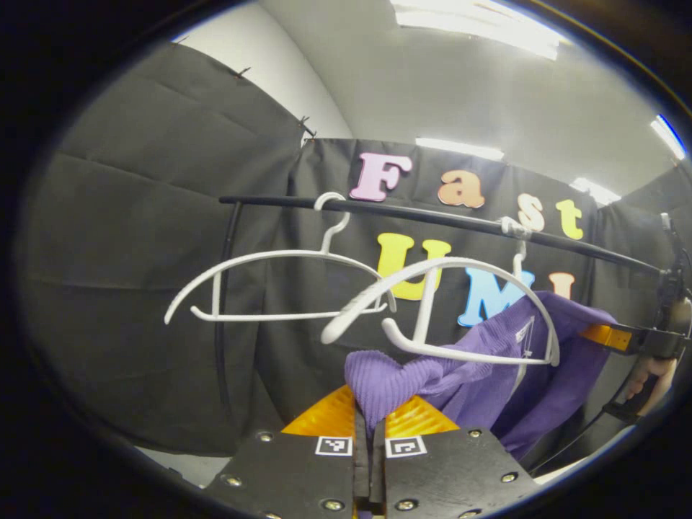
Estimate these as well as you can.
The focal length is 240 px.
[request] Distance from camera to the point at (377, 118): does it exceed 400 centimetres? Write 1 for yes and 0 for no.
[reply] 0
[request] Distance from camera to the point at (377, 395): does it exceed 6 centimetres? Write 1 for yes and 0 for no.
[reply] 1
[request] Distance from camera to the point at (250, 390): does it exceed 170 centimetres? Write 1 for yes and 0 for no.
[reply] 0
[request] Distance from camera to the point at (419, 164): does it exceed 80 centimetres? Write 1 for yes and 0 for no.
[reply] 1
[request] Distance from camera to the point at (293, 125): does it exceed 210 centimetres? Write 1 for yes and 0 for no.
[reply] 0
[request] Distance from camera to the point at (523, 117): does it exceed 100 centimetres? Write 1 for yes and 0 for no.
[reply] 1
